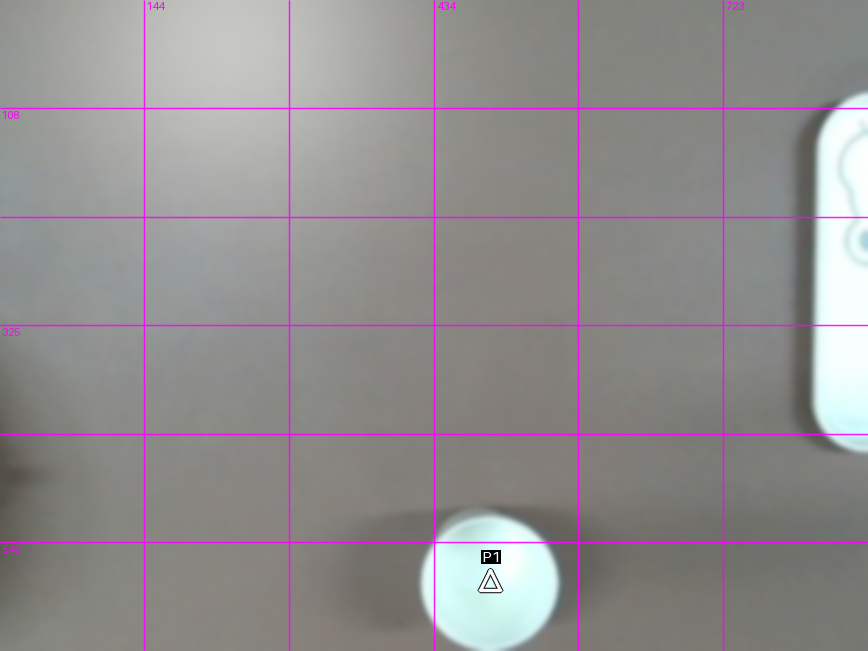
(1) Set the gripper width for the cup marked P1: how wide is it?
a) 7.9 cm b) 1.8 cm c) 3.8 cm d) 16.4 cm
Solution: a
